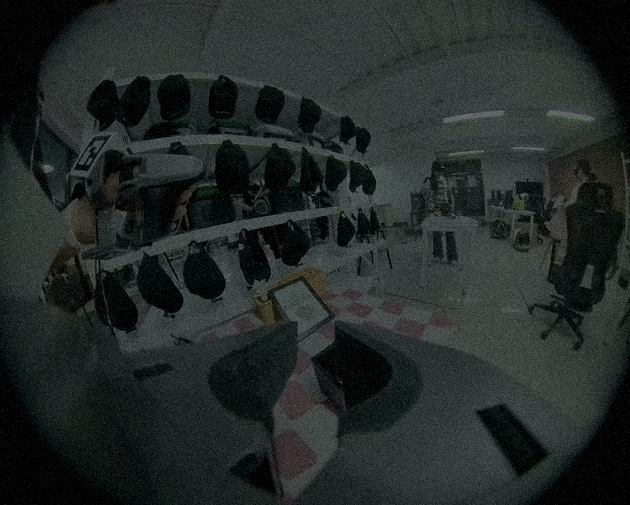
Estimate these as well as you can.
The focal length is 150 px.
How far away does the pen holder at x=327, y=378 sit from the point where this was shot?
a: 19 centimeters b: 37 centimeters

a: 19 centimeters

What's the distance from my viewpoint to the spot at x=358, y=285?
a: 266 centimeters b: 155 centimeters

b: 155 centimeters

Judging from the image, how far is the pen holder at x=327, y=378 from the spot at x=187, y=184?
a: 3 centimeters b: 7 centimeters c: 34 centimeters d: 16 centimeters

c: 34 centimeters

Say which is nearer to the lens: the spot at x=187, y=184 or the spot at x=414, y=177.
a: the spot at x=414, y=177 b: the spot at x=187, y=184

b: the spot at x=187, y=184

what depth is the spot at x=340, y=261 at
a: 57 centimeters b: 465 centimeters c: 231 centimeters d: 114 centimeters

d: 114 centimeters

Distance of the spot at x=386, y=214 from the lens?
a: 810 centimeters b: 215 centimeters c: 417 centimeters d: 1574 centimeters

c: 417 centimeters

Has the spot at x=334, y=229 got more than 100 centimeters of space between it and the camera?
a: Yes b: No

a: Yes

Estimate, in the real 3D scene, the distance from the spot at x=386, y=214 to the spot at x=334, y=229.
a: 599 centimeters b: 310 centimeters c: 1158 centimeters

b: 310 centimeters

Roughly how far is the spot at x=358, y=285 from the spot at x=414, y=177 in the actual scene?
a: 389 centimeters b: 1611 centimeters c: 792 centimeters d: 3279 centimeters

a: 389 centimeters

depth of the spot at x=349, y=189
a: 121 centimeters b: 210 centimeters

a: 121 centimeters

